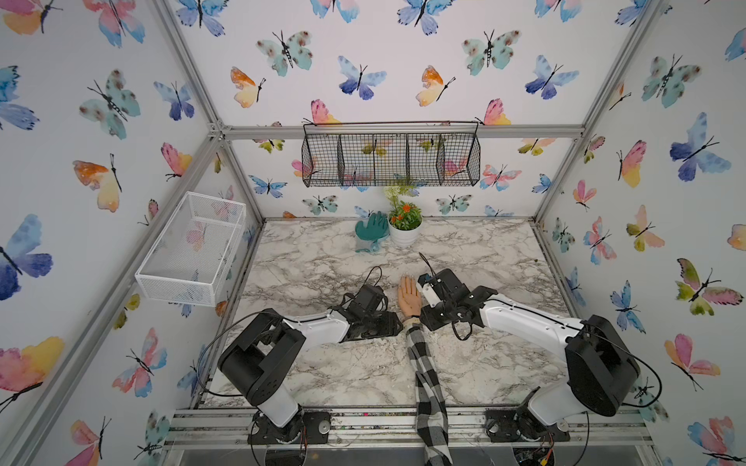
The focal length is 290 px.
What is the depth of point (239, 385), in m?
0.45
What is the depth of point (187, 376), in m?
0.83
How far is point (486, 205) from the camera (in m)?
1.24
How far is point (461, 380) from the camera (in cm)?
83.6
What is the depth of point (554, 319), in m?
0.51
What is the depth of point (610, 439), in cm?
74.7
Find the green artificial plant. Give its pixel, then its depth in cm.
(405, 216), 100.1 cm
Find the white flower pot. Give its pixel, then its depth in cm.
(402, 238), 109.8 cm
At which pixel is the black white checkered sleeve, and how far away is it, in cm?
(431, 420), 70.8 cm
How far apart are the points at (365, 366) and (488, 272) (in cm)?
54.5
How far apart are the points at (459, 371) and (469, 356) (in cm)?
5.8
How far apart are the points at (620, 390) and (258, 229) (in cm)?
125.2
